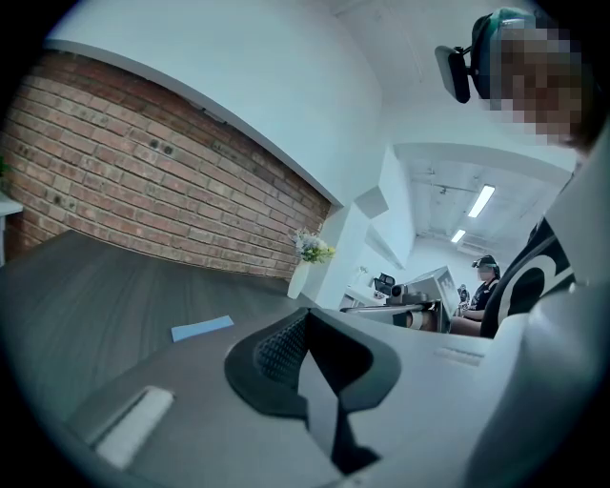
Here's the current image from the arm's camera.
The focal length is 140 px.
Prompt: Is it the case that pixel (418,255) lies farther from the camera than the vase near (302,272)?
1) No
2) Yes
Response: 2

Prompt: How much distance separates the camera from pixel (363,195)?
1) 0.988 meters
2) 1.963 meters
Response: 1

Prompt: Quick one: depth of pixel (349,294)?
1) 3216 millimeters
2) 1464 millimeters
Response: 2

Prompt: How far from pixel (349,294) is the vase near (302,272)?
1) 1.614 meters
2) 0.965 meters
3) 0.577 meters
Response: 2

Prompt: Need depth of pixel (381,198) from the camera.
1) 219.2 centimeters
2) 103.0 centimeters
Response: 2

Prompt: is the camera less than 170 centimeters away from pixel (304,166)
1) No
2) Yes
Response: 2

